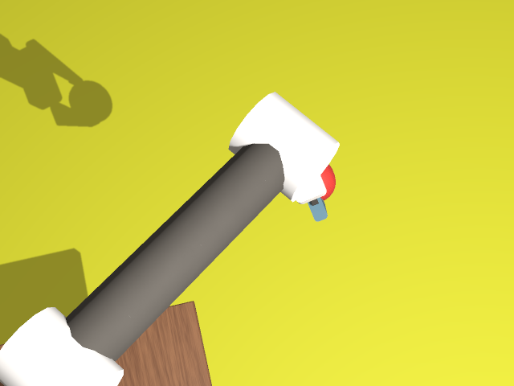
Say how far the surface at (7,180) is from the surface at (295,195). 1.73 metres
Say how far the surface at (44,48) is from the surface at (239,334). 0.99 metres
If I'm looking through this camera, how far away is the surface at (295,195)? 0.89 metres
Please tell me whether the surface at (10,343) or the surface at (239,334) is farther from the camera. the surface at (239,334)
